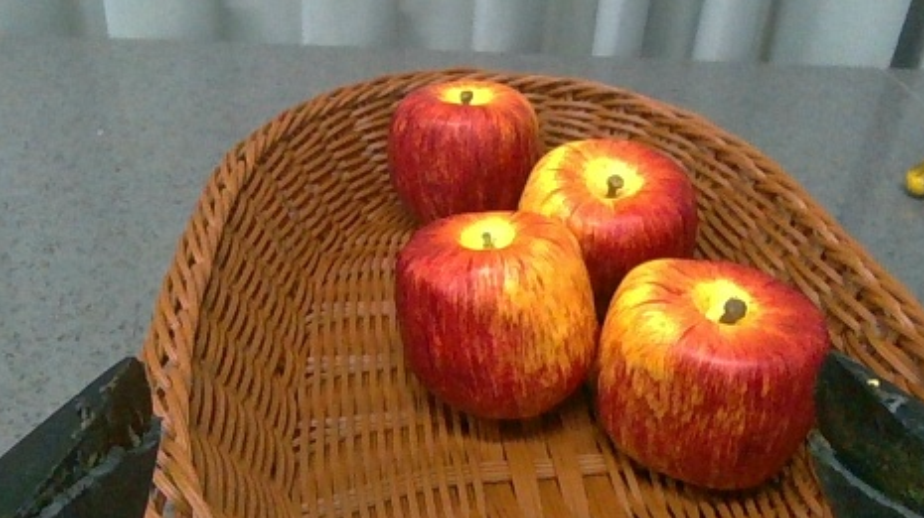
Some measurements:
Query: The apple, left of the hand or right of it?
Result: Right, no doubt.
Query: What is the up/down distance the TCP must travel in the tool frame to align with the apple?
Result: It's 85 millimeters down.
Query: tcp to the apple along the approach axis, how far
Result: Still 93 millimeters.
